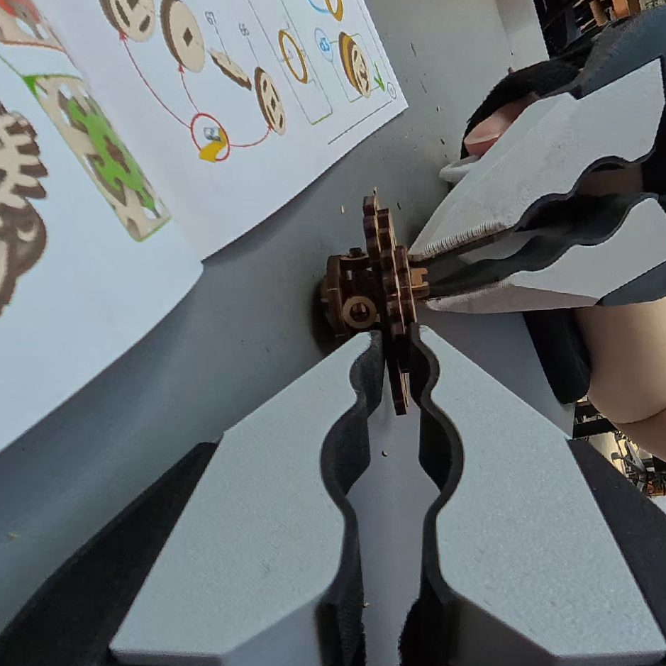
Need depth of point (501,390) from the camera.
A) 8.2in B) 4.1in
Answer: B
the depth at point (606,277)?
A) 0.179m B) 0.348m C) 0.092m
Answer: A
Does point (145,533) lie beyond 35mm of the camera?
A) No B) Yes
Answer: B
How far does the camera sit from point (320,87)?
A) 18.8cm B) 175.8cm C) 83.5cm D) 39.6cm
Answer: A
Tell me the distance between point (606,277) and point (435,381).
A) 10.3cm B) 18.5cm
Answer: A
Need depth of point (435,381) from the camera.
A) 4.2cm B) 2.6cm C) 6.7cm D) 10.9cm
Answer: D
